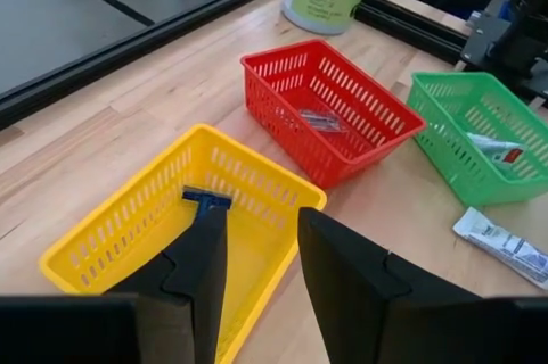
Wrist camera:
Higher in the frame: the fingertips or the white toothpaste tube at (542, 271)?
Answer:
the fingertips
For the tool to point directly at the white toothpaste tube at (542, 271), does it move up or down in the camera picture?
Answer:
down
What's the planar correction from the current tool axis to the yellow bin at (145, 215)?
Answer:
left: 2.9 in, down: 2.8 in
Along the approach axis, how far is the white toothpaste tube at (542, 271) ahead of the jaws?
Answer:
~6.0 in
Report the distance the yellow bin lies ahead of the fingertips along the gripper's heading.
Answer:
~5.6 in
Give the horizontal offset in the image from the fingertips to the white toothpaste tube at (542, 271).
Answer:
right: 9.5 in
